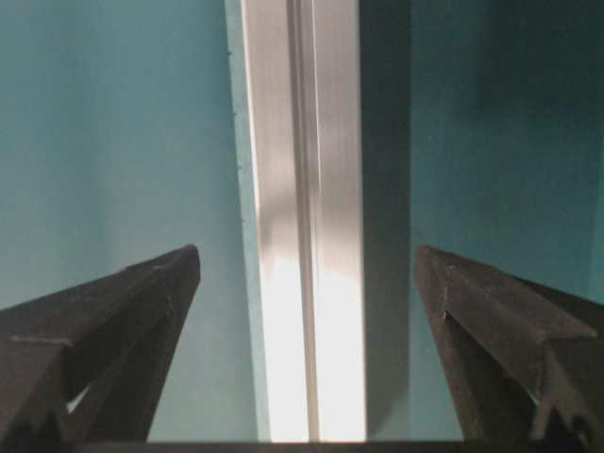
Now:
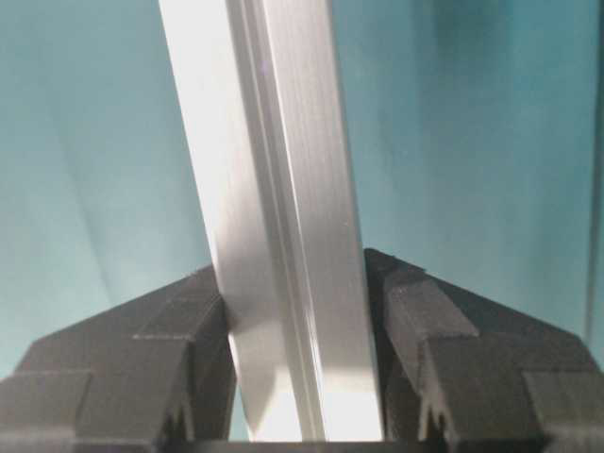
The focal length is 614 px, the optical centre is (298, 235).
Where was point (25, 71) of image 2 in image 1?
out of view
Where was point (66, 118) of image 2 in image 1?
out of view
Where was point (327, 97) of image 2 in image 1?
moved
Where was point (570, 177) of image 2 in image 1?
out of view
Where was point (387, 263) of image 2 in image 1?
on the gripper
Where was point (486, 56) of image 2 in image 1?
[596, 141]
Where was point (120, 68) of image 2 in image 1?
out of view
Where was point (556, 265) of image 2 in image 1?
out of view
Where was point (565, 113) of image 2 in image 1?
out of view
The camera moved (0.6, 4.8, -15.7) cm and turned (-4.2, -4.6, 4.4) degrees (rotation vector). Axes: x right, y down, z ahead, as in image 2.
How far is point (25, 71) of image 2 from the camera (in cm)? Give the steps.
Same point in image 1: out of view, so can't triangulate
Estimated depth ≈ 37.5 cm
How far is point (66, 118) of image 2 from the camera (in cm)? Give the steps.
Same point in image 1: out of view, so can't triangulate
Estimated depth ≈ 38.6 cm
